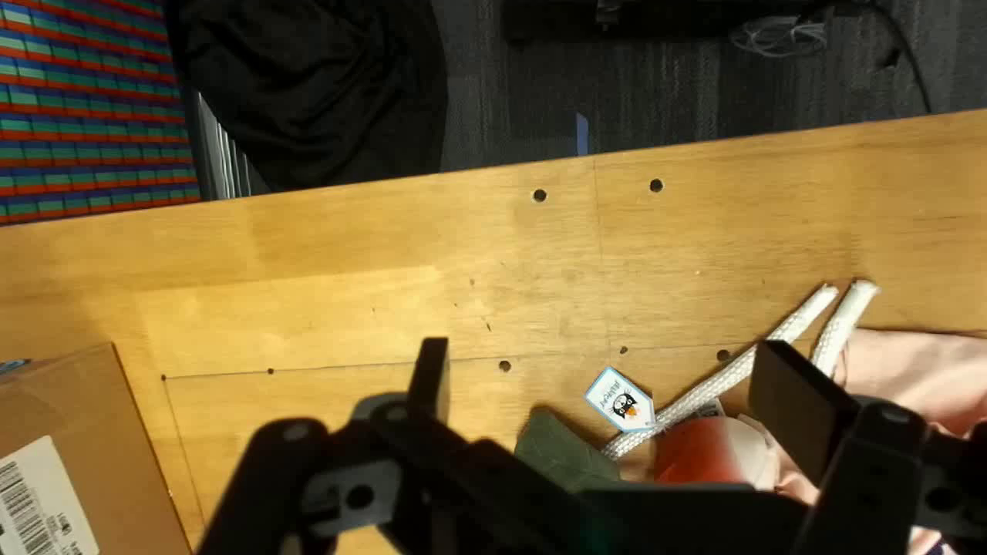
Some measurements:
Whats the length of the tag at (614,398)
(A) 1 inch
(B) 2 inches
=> B
